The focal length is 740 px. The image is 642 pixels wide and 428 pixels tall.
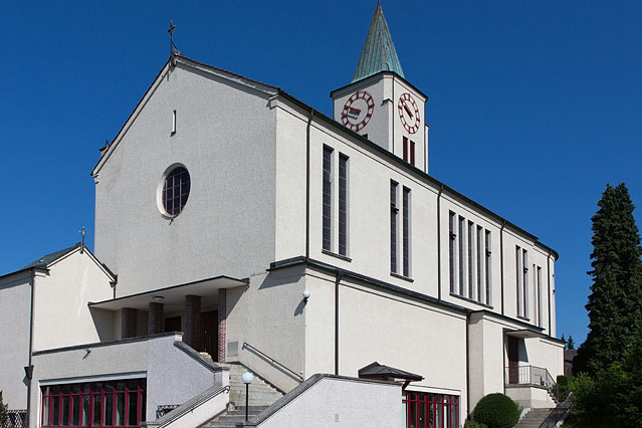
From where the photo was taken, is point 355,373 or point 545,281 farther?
point 545,281

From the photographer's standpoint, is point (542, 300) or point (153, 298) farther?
point (542, 300)

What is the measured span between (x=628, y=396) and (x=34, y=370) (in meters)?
24.1

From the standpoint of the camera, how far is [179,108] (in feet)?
106

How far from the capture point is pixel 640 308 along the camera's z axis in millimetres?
44965

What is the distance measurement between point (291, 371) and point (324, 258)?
5132 millimetres

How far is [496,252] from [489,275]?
1.89 m

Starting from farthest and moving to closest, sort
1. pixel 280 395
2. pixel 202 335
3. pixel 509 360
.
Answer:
pixel 509 360 → pixel 202 335 → pixel 280 395

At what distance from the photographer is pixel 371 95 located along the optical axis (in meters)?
42.9

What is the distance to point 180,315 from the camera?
3250 cm

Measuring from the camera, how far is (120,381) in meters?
26.7

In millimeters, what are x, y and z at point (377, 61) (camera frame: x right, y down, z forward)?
(3291, -8901, 43777)

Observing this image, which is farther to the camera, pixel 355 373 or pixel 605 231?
pixel 605 231

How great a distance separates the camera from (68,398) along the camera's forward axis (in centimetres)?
2894

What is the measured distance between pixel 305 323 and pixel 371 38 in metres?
25.5

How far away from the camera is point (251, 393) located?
77.8ft

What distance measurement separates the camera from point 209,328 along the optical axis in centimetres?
3075

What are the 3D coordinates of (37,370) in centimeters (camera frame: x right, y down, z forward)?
(-1157, 638, 3017)

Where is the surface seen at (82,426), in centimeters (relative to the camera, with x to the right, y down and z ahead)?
(-894, 797, 2769)

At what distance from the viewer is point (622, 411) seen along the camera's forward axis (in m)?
30.0

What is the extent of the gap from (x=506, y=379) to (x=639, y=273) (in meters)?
13.7

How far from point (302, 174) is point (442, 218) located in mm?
11028

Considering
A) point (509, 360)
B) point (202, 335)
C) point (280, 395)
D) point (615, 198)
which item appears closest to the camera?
point (280, 395)
